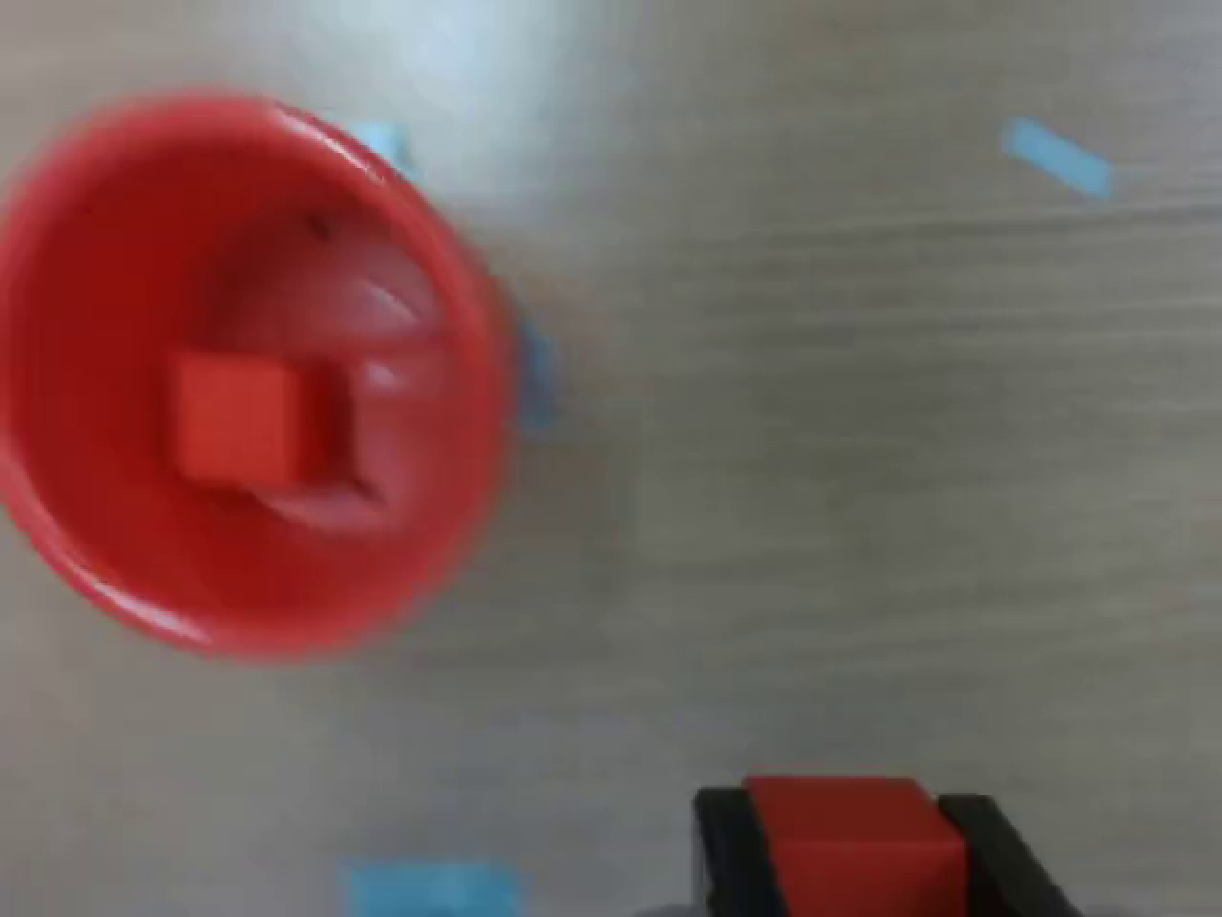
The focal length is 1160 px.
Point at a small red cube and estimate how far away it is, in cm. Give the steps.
Location: (256, 421)
Opposite edges: (170, 418), (342, 424)
Size in the image = √((342 − 170)² + (424 − 418)²) = 172 px
Physical size ≈ 3.7 cm
Distance from the camera = focal length × physical size / size in the image = 1160 × 3.7 / 172 = 25.0 cm
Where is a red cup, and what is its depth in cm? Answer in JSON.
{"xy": [226, 228], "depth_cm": 25.2}
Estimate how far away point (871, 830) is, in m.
0.144
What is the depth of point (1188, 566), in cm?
26.8
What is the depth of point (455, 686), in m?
0.287
